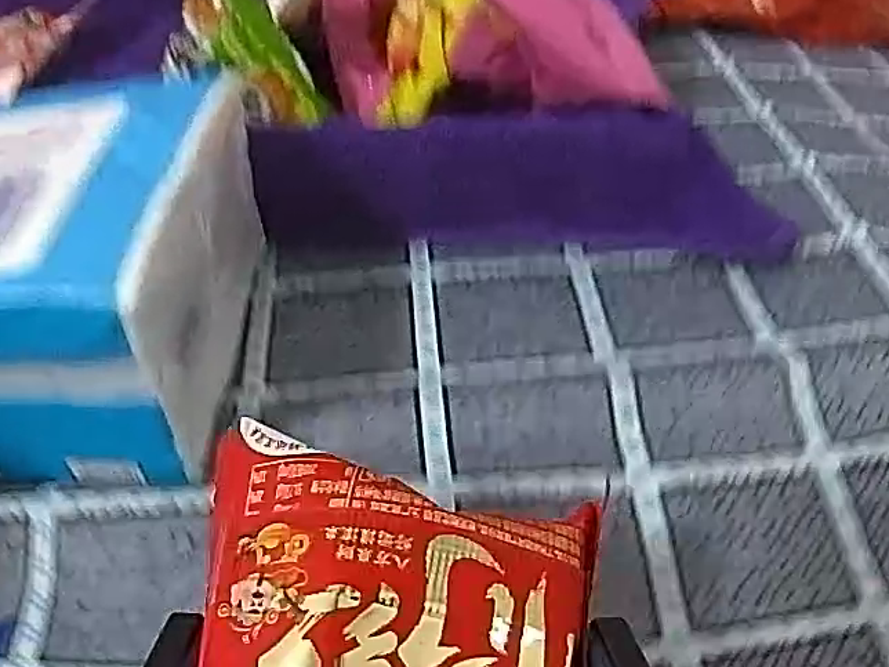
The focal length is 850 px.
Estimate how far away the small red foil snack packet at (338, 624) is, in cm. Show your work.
True size ≈ 4.9 cm
Edges: (206, 603), (577, 664)
Apparent size = √((577 − 206)² + (664 − 603)²) = 376 px
Depth = focal length × true size ÷ apparent size = 850 × 4.9 ÷ 376 = 11.1 cm
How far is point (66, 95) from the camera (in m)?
0.196
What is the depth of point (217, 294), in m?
0.192
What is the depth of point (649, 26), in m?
0.325
